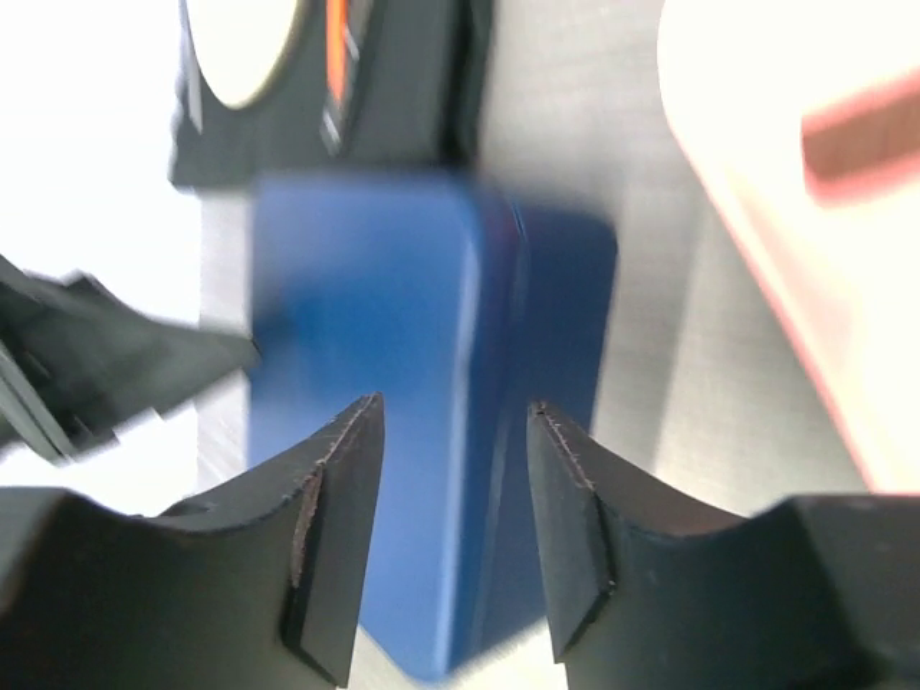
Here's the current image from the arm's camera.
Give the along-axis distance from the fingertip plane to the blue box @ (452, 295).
Roughly 3.9 cm ahead of the tips.

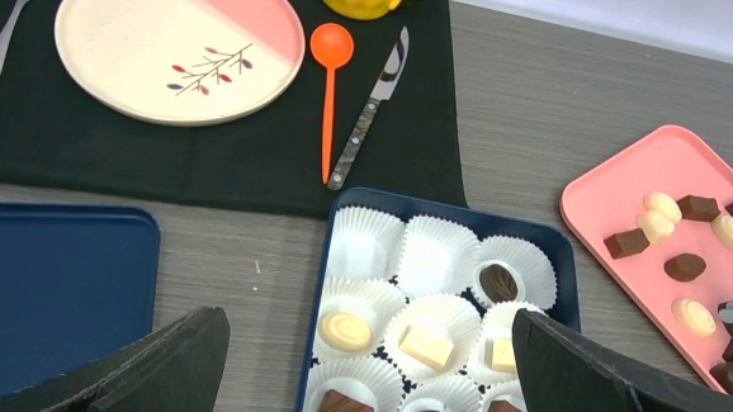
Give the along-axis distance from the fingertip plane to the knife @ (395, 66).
Roughly 37.7 cm ahead of the tips.

